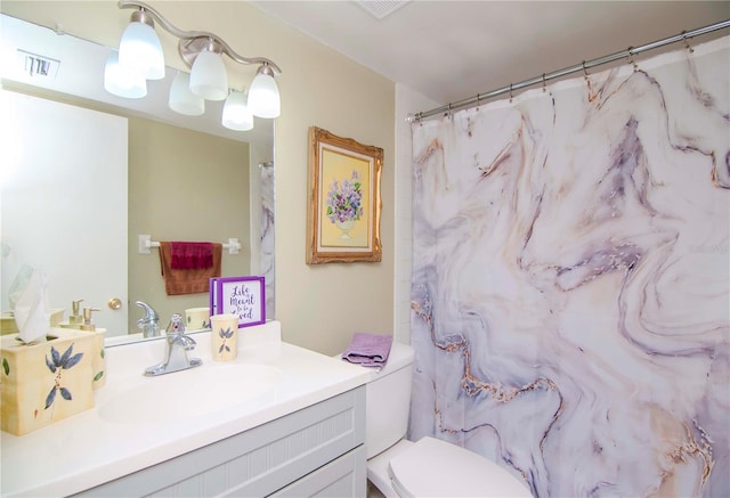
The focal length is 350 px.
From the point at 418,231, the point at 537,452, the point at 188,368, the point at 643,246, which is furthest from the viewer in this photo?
the point at 418,231

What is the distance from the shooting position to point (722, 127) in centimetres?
112

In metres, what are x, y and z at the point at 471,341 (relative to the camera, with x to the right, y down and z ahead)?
(0.53, 0.46, 1.70)

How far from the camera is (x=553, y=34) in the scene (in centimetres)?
152

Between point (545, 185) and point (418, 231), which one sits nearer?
point (545, 185)

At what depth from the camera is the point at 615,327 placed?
1.32 metres

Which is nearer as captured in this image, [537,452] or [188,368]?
[188,368]

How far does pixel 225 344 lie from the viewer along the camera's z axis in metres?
1.15

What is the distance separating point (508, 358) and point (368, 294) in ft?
2.38

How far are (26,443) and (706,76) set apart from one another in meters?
2.08

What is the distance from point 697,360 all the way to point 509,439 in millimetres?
798

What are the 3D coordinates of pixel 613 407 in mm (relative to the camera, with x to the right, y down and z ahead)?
(956, 611, 1331)

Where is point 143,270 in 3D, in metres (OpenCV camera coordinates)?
(-0.72, 0.07, 1.12)

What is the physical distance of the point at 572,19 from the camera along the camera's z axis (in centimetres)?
142

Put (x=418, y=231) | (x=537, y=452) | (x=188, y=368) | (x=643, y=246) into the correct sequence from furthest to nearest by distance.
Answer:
1. (x=418, y=231)
2. (x=537, y=452)
3. (x=643, y=246)
4. (x=188, y=368)

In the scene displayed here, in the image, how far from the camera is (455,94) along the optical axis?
2.10 metres

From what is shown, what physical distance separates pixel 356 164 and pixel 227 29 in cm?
75

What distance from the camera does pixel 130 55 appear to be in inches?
39.1

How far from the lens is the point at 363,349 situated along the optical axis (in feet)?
4.85

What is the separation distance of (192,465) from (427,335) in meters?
1.37

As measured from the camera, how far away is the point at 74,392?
30.1 inches

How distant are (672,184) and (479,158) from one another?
2.41 ft

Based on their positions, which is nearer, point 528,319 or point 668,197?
point 668,197
